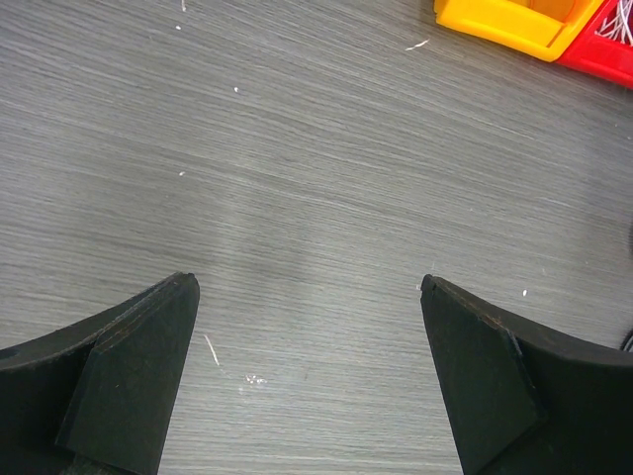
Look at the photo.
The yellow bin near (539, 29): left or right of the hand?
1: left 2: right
2: right
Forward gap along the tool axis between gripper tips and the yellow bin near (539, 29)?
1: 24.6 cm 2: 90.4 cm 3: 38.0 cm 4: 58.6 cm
1: 24.6 cm
